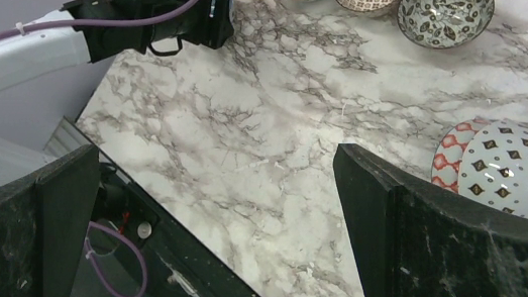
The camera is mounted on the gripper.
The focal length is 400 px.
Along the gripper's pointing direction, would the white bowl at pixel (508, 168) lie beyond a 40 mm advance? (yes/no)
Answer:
yes
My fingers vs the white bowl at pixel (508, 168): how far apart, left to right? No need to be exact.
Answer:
253 mm right
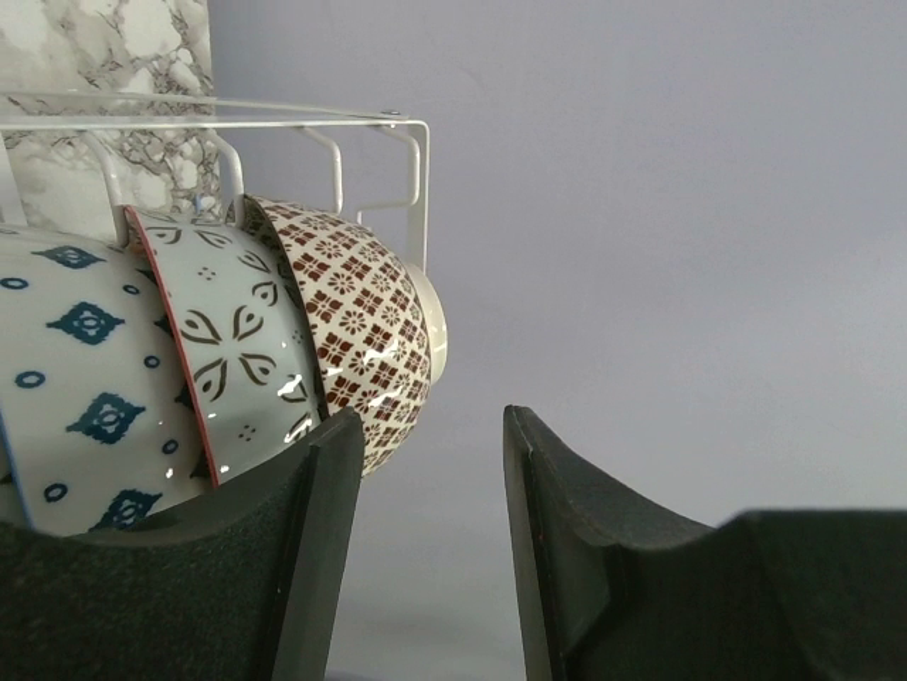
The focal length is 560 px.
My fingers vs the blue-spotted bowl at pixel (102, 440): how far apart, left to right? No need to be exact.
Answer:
70 mm left
